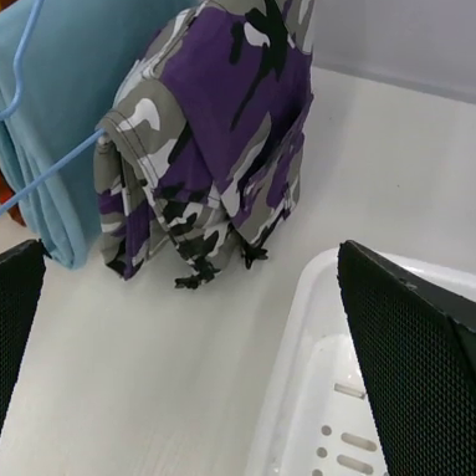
How far is the white basket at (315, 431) laterally from where the fingertips are?
Options: left 4.2 in | right 4.2 in
right 4.2 in
What distance is the plain light-blue garment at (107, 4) from the robot's fingertips?
Options: 25.5 in | 6.2 in | 12.5 in | 3.0 in
12.5 in
